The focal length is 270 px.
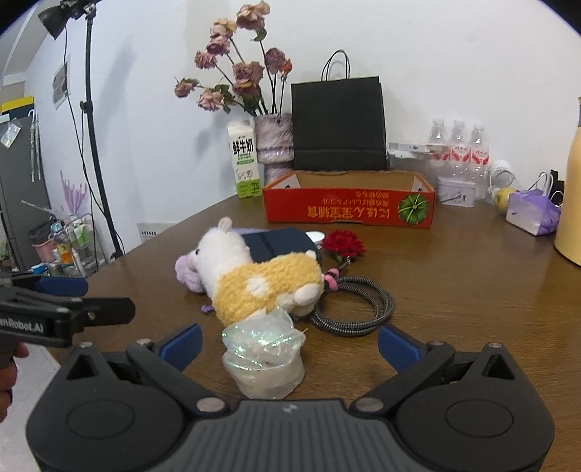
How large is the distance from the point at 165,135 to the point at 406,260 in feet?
3.526

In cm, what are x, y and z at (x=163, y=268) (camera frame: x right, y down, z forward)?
(-20.6, 1.0, 40.0)

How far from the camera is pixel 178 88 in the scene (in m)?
0.637

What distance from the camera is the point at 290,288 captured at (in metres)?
0.225

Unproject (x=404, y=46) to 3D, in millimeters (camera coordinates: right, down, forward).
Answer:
(321, -613, 532)

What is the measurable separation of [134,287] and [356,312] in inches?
12.19

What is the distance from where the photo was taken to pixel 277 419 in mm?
51

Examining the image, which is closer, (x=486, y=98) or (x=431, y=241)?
(x=431, y=241)

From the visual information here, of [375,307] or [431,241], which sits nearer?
[375,307]

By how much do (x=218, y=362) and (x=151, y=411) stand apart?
0.597 feet

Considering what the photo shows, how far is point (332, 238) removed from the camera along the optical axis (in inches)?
14.45

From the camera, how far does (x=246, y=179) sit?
75.4 cm

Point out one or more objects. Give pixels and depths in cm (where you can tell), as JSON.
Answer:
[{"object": "plastic cup", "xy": [263, 357], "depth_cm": 16.0}, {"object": "alpaca", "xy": [254, 275], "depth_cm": 22.7}, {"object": "coiled braided cable", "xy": [354, 305]}, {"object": "red box", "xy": [349, 208], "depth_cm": 47.5}, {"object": "red flower", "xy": [343, 245], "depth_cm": 35.4}]

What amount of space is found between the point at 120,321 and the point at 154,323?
5.22 inches

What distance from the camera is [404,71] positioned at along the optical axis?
0.572m

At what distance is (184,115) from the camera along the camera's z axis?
89.6cm

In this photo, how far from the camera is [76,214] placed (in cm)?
150.0

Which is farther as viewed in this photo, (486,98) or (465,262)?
(486,98)
